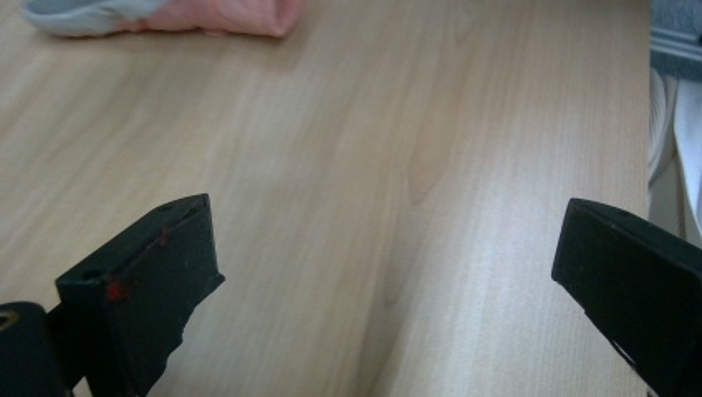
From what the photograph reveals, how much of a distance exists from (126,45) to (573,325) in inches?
13.12

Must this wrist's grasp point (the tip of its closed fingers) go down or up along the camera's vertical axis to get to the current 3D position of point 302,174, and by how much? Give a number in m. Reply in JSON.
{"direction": "up", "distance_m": 0.021}

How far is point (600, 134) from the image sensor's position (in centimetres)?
21.6

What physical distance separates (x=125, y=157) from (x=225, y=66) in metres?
0.089

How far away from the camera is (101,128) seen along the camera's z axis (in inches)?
9.07

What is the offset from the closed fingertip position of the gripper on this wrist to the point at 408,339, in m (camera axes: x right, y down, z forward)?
(0.018, 0.063, 0.062)

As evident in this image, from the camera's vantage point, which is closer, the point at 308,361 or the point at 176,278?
the point at 176,278

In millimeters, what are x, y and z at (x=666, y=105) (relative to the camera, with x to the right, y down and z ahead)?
(222, -65, 248)

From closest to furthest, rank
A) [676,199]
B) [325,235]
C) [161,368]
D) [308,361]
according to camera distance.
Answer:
[161,368] < [308,361] < [325,235] < [676,199]

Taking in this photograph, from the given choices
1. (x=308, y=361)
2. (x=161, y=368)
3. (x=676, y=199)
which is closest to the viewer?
(x=161, y=368)

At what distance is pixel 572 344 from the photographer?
171 millimetres

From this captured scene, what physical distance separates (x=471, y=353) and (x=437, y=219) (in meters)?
0.069

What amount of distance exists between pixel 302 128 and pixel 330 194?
0.049 metres

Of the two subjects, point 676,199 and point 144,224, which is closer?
point 144,224

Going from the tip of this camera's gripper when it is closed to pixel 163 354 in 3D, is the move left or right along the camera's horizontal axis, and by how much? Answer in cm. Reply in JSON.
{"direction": "left", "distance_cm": 4.7}

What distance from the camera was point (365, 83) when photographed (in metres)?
0.237

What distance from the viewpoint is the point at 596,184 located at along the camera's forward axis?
0.668 feet

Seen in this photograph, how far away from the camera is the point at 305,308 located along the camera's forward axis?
0.597ft

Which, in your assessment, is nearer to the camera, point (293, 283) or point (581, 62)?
point (293, 283)

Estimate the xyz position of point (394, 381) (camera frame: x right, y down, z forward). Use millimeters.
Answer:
(21, 86, 167)

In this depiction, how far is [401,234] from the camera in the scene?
19.6 centimetres

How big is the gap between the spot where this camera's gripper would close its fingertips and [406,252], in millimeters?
85

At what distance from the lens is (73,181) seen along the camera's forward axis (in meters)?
0.216

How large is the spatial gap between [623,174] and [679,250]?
175 millimetres

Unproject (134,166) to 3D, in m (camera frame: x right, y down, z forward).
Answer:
(-0.131, -0.019, 0.218)

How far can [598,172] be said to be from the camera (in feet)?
0.678
